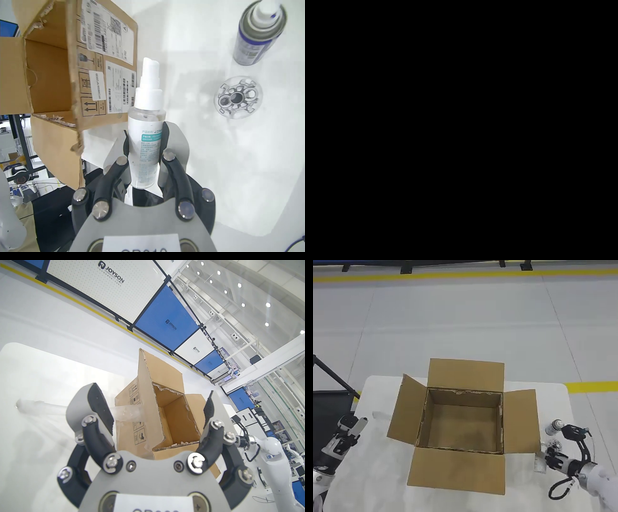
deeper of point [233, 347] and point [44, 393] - Point [233, 347]
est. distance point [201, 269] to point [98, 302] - 20.5 feet
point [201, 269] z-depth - 16.7 feet
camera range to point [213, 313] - 18.2 feet
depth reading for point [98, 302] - 5.9 feet
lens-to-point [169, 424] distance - 2.0 feet
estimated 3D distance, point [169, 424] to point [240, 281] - 22.7 feet
